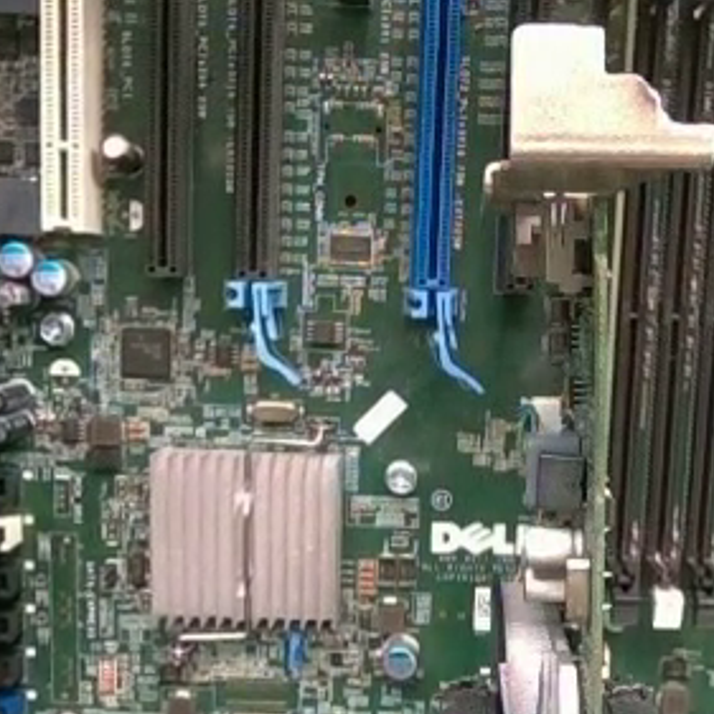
**Question:** To bring the finned silver heatsink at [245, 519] to the middle of the view, should the image content be dragged left or right?
**Answer:** Right.

**Question:** To bring the finned silver heatsink to the middle of the view, should the image content be dragged right or left?
**Answer:** Right.

